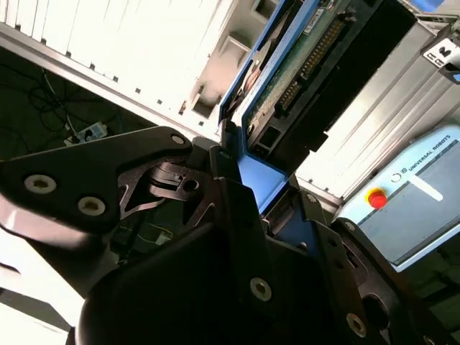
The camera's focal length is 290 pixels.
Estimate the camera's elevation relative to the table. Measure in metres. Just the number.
0.477
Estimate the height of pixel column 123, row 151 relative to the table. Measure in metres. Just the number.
0.398
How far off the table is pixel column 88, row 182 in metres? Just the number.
0.416
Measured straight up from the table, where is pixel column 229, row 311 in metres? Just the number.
0.438
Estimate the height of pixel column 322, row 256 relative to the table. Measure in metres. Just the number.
0.411
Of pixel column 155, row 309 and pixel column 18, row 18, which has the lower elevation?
pixel column 18, row 18
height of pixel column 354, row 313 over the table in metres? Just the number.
0.430
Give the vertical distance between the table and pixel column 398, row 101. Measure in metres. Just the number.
0.000
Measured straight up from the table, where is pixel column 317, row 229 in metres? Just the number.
0.397
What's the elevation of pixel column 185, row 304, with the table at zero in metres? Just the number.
0.439
